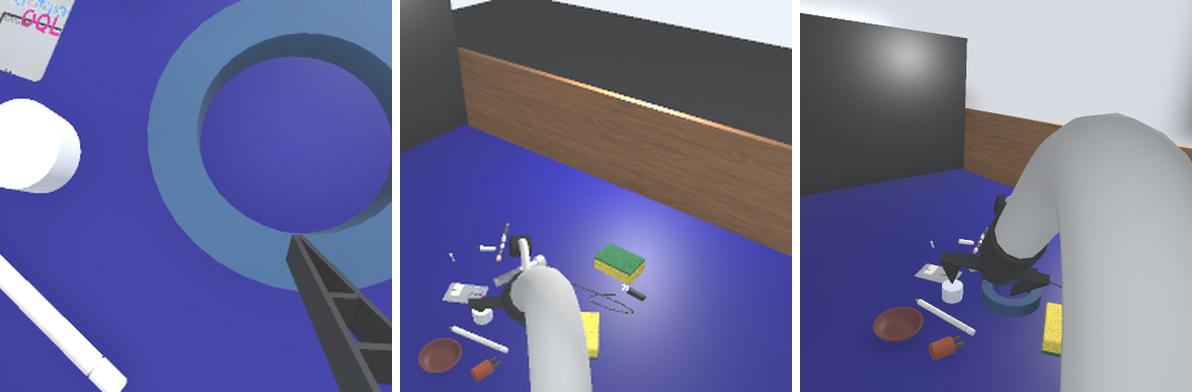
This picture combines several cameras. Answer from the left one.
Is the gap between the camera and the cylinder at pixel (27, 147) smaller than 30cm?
Yep

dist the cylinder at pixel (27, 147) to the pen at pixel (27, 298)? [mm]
66mm

